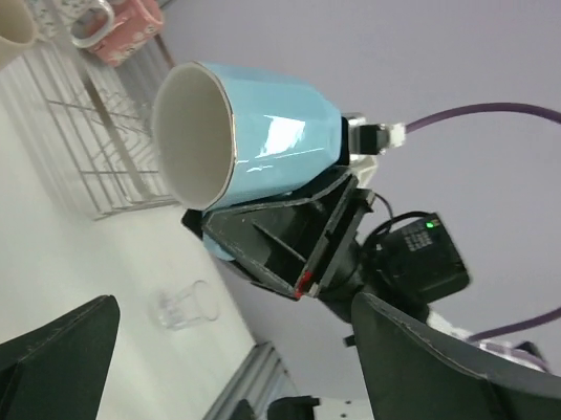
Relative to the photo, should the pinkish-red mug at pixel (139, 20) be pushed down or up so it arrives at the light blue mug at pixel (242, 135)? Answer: Down.
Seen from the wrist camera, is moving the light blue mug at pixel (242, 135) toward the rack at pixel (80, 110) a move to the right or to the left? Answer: Left.
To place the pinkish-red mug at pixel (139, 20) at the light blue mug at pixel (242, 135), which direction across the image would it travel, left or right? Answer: Right.
